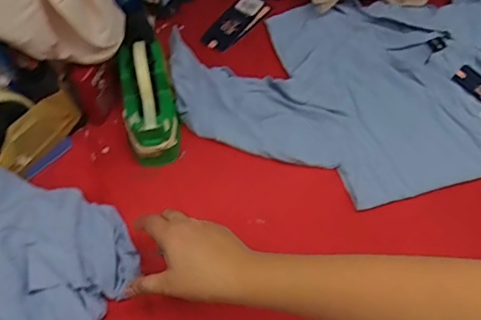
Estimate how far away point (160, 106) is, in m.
0.596
